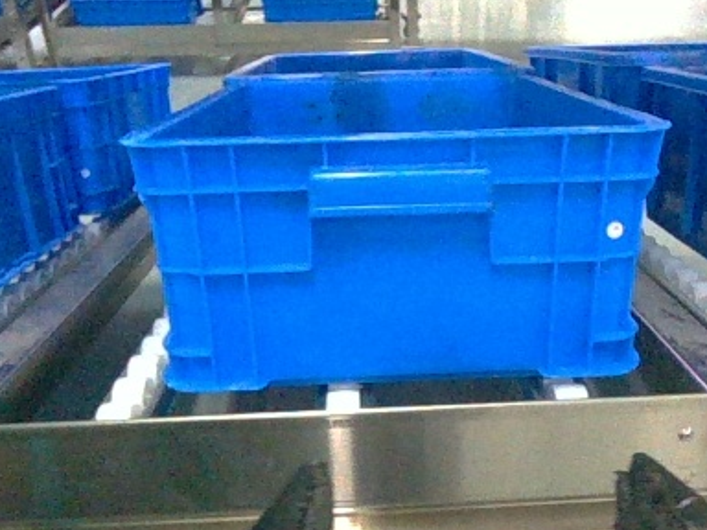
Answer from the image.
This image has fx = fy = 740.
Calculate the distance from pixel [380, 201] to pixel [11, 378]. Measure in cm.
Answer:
26.9
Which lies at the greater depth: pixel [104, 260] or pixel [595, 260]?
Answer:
pixel [104, 260]
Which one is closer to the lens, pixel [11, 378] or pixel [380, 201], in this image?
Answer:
pixel [380, 201]
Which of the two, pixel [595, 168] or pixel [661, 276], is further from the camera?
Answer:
pixel [661, 276]
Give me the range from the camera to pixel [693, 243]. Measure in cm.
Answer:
74.4
